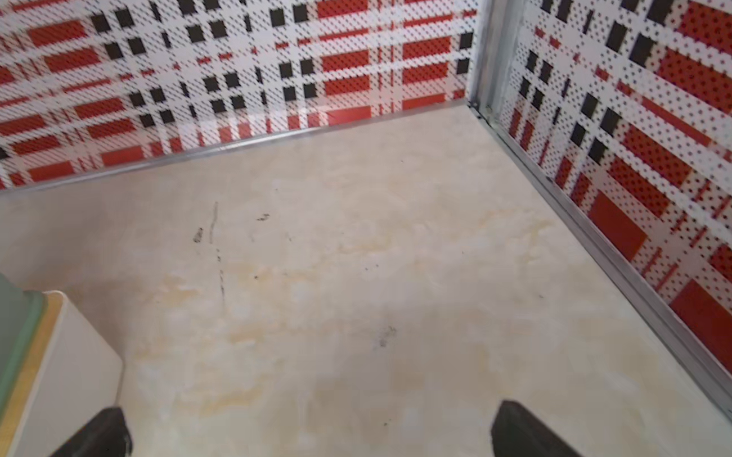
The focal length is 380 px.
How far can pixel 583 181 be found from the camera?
46.7 cm

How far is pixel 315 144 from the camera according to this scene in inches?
20.61

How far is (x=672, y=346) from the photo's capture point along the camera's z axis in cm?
36.4

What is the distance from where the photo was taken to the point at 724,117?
319mm

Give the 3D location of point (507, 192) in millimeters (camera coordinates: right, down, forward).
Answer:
(152, -38, 454)

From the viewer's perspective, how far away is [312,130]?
0.585m

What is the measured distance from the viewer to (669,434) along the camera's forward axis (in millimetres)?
295

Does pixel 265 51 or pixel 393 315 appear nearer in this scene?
pixel 393 315

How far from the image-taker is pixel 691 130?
0.343m

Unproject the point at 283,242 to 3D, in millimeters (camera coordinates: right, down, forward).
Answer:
(-93, 14, 408)

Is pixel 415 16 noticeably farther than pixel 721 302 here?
Yes

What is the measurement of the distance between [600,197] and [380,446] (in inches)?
13.38

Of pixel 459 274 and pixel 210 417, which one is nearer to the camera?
pixel 210 417

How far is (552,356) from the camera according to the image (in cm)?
32.9

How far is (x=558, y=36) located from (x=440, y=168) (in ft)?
0.583

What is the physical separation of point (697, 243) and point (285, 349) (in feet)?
1.143

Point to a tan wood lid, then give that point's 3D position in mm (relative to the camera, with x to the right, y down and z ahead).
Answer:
(23, 381), at (-208, 88, 200)

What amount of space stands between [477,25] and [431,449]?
0.490m
